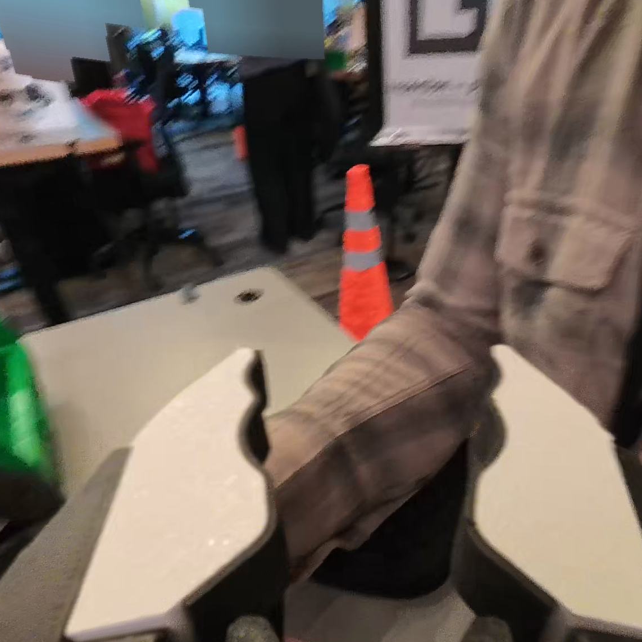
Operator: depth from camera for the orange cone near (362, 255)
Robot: 145.5 centimeters, roughly.
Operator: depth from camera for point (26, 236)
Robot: 162.4 centimeters, roughly.
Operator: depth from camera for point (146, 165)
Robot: 236.6 centimeters, roughly.
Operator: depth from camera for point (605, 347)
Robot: 23.8 centimeters, roughly.
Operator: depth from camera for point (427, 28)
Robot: 56.1 centimeters, roughly.
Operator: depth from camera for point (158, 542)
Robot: 6.9 centimeters, roughly.
